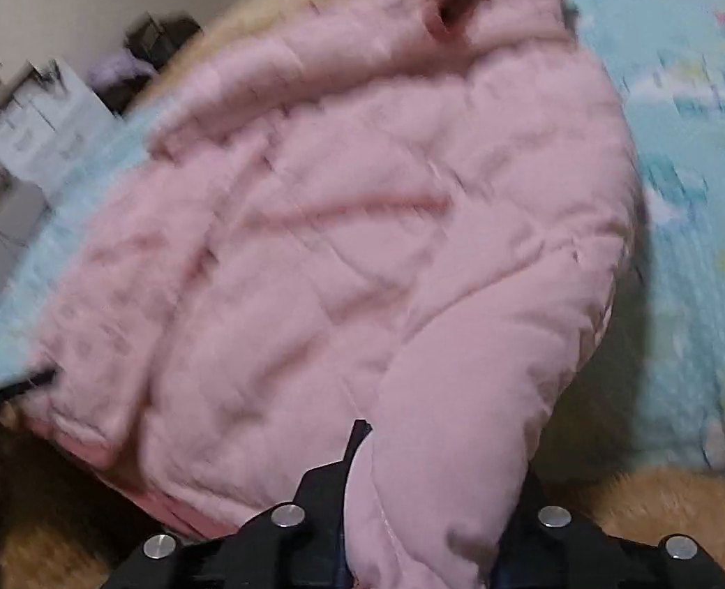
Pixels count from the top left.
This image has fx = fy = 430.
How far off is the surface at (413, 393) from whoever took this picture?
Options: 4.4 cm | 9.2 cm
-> 9.2 cm
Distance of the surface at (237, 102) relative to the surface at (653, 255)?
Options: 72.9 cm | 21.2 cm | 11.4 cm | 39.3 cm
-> 39.3 cm
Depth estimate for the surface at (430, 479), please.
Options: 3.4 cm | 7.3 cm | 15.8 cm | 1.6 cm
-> 7.3 cm
